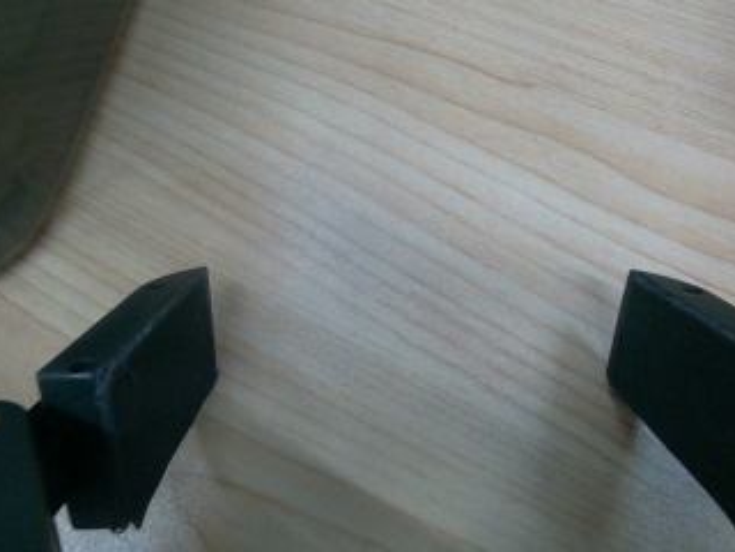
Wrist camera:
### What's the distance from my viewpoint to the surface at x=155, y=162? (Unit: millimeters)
126 mm

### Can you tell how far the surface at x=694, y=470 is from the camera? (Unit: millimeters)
72 mm

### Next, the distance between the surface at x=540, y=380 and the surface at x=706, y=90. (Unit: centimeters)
10.1 cm

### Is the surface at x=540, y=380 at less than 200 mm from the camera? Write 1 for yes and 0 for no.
1

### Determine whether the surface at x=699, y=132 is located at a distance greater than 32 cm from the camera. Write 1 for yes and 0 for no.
0

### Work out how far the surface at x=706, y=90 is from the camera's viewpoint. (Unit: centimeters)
13.8 cm

